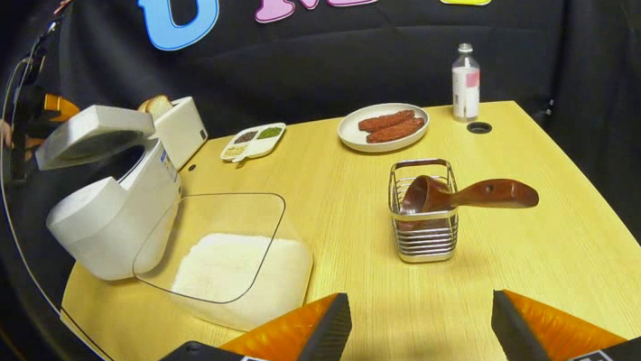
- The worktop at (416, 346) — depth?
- 227 millimetres.
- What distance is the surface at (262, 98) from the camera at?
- 827 millimetres.
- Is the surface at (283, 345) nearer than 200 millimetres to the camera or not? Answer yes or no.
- Yes.
